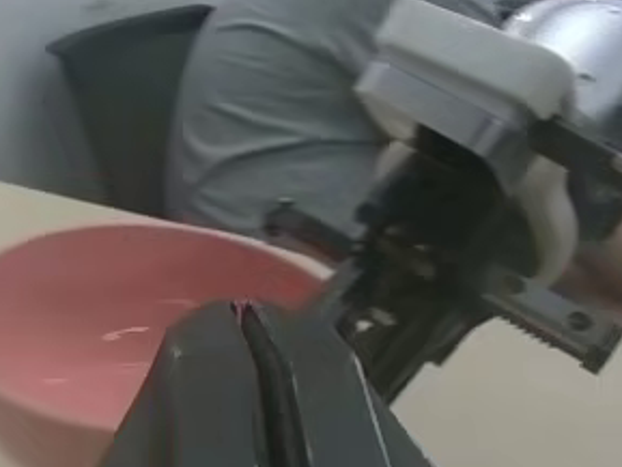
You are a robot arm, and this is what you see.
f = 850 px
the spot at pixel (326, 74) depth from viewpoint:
0.904 metres
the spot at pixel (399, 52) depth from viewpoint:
0.241 metres
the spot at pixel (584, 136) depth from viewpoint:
0.248 metres
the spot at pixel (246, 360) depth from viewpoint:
0.077 metres
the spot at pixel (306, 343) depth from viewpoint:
0.080 metres
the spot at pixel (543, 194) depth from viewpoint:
0.259 metres
